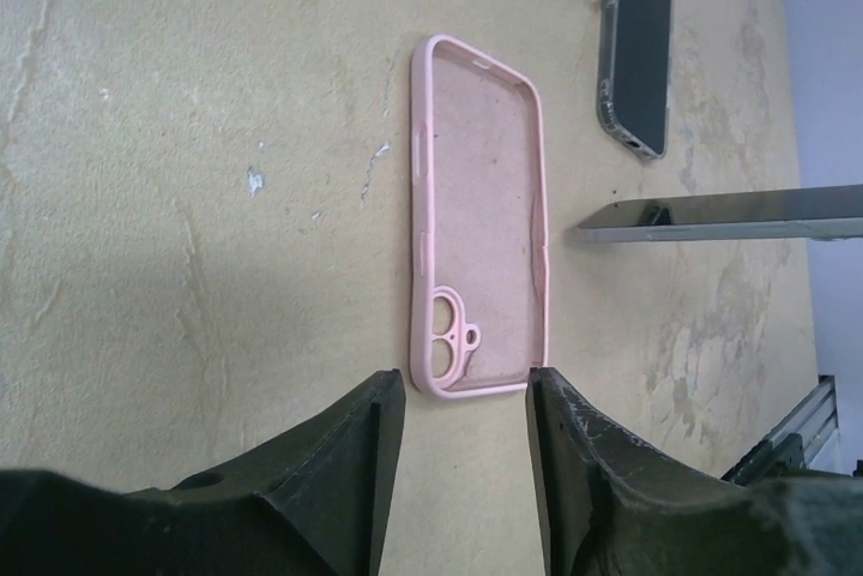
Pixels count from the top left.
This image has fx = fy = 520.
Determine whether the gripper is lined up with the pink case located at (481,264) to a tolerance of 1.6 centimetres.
No
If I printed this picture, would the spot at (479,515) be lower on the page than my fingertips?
Yes
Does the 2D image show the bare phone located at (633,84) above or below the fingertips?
Above
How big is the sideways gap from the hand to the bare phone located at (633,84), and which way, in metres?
Right 0.098 metres
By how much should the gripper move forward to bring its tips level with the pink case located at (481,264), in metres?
0.087 metres
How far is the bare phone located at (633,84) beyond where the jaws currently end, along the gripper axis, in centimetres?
24.3 centimetres
